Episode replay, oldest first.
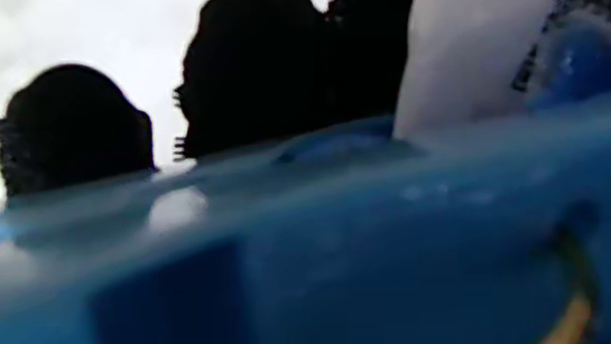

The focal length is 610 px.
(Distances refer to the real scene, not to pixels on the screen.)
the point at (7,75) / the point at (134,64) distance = 11.0 cm
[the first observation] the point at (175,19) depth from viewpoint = 63.9 cm
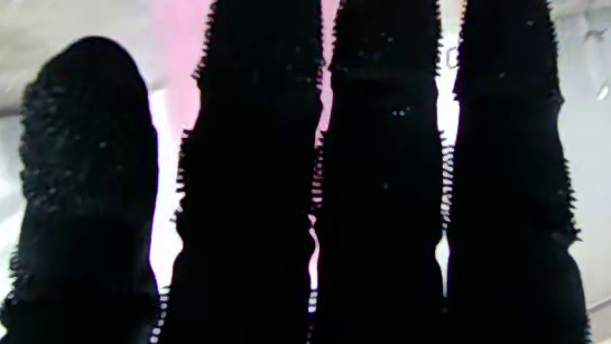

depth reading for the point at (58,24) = 26.5 cm
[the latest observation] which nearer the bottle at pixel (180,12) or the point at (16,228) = The bottle at pixel (180,12)
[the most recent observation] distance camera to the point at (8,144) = 61.0 cm
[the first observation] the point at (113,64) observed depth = 61.1 cm
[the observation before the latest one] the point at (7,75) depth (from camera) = 57.3 cm
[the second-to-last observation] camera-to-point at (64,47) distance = 59.4 cm
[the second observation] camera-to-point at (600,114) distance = 80.8 cm
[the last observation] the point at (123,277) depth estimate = 11.1 cm
